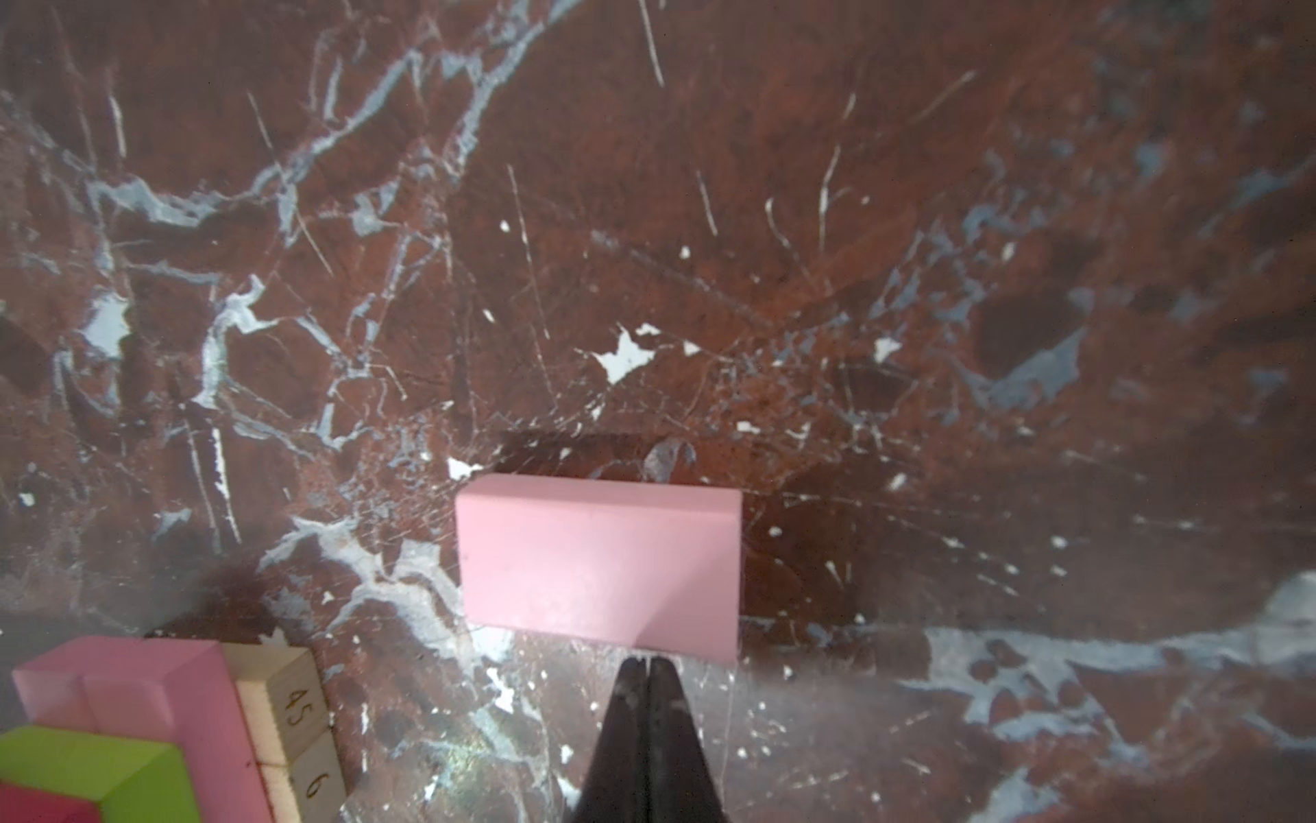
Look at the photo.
Reading this image like a line of English text, which would you reach first, the lime-green bar near x=130, y=776 or the pink bar near x=605, y=561?
the lime-green bar
After swapping the lime-green bar near x=130, y=776 with the pink bar near x=605, y=561, is the lime-green bar near x=130, y=776 on the right or left side of the pink bar near x=605, y=561, as seen by the camera?
right
Taking the top-left corner as the origin, which would have the maximum y pixel coordinate, the lime-green bar near x=130, y=776 or the pink bar near x=605, y=561?
the lime-green bar
